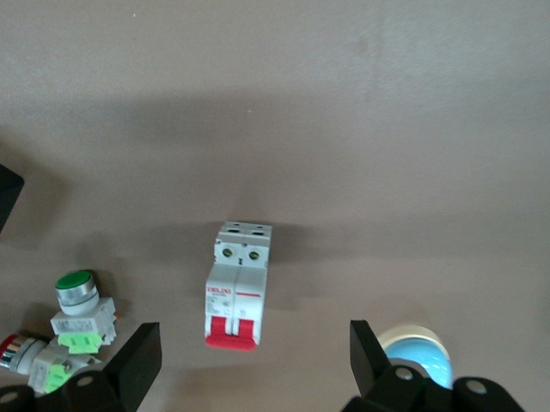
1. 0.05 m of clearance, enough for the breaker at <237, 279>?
Yes.
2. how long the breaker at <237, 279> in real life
0.090 m.
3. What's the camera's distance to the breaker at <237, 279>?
0.213 m.
